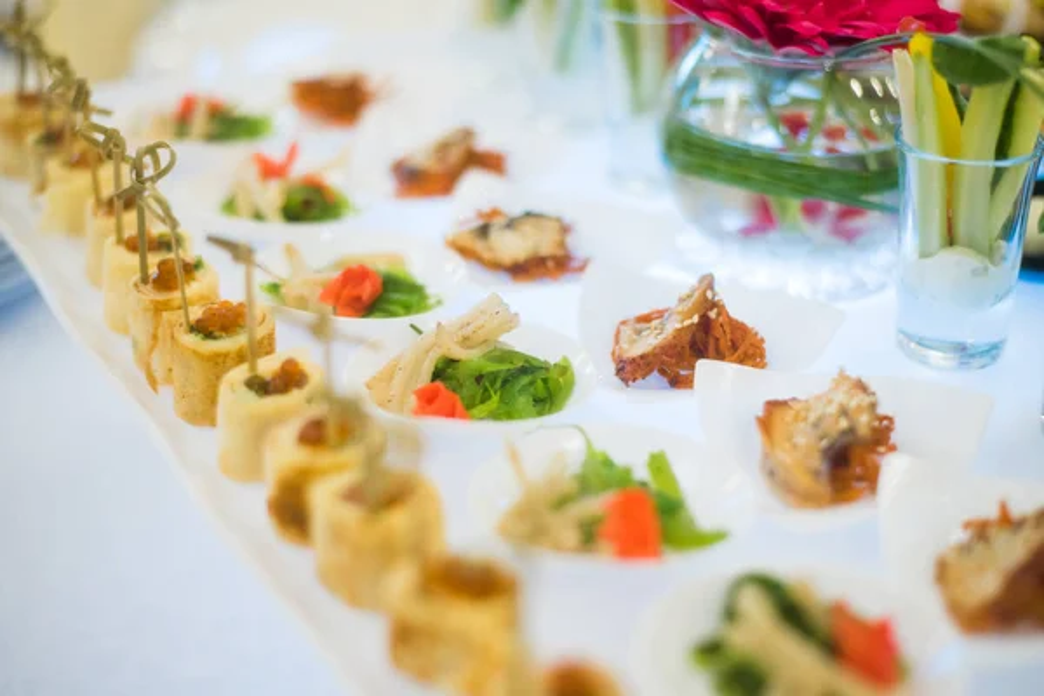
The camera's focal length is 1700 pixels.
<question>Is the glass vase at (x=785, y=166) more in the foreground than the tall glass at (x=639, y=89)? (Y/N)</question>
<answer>Y</answer>
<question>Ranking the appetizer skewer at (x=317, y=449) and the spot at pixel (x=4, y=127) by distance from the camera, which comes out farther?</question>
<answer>The spot at pixel (x=4, y=127)</answer>
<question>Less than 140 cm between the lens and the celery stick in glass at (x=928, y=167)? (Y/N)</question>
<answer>Y</answer>
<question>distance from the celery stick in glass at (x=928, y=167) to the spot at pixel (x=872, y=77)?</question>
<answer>8.1 cm</answer>
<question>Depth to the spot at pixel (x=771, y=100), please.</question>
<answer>68.5 cm</answer>
